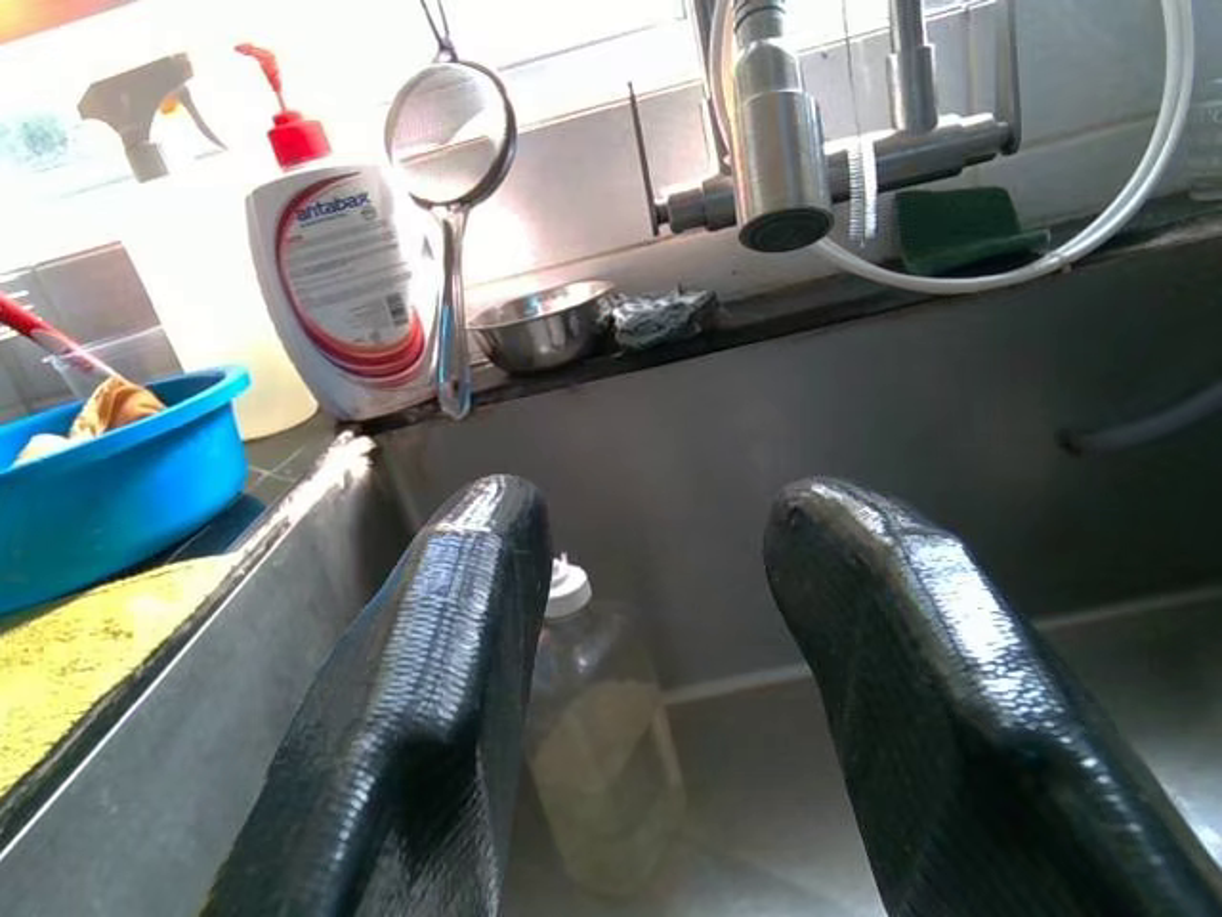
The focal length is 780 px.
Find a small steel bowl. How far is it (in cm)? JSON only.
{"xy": [548, 329], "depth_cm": 41.8}
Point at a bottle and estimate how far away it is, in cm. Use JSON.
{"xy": [350, 285], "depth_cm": 41.7}
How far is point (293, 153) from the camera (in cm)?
40.9
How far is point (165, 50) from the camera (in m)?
0.411
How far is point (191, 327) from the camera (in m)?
0.453
